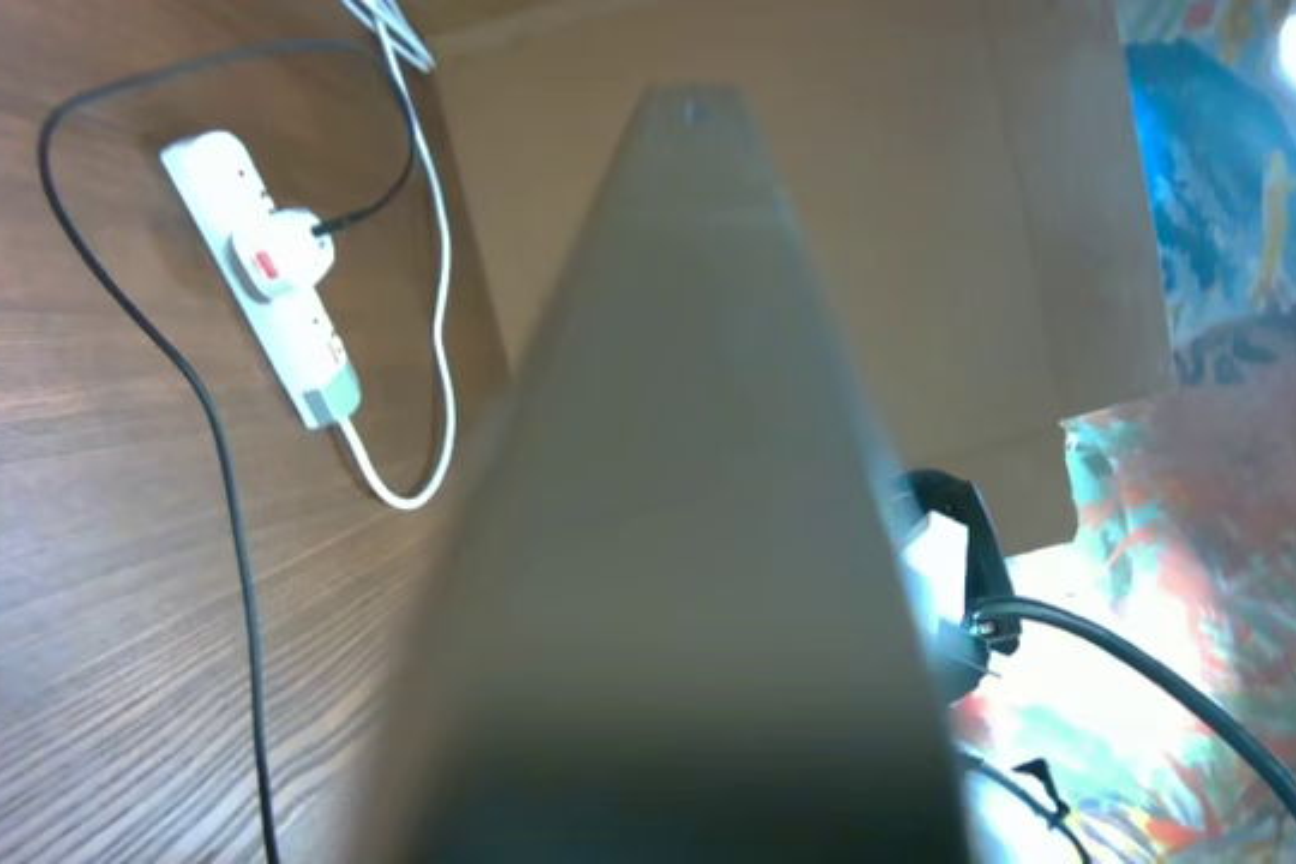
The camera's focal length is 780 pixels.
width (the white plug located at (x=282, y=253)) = 5.6 centimetres.
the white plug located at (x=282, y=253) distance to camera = 49.1 centimetres.
